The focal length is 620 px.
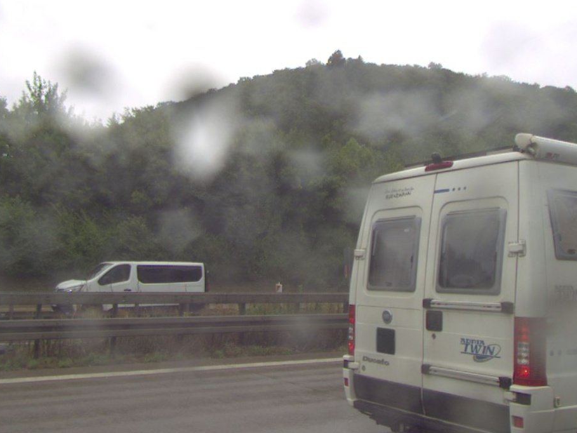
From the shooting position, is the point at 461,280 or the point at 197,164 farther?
the point at 197,164

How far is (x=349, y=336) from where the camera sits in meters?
3.88

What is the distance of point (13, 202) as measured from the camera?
33.0m

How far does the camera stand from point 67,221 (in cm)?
3493

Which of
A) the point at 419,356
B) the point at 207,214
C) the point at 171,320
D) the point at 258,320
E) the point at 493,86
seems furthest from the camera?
the point at 207,214

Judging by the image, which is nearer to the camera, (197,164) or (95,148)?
(95,148)

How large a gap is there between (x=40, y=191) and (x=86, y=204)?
2.81 metres

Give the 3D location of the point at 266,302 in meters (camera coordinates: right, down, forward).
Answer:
(-0.17, 0.62, 4.62)

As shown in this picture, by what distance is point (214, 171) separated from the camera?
147ft

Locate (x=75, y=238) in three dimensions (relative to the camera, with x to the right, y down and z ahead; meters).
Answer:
(-12.13, 1.17, 34.37)

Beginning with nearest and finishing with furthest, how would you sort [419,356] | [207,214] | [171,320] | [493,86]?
[419,356] < [493,86] < [171,320] < [207,214]

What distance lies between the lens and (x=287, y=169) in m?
43.5

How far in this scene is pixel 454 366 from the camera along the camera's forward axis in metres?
3.94

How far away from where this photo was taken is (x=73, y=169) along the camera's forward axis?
36.5 m

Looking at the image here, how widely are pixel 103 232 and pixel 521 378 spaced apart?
3311cm

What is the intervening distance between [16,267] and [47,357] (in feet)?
84.3

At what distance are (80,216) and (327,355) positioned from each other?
112 ft

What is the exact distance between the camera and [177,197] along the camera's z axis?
4017cm

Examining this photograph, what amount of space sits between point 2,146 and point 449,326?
35.7 m

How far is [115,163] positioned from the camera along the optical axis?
3918cm

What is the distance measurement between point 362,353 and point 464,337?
689 millimetres

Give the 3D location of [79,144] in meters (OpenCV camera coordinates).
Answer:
(-12.40, -4.10, 36.13)
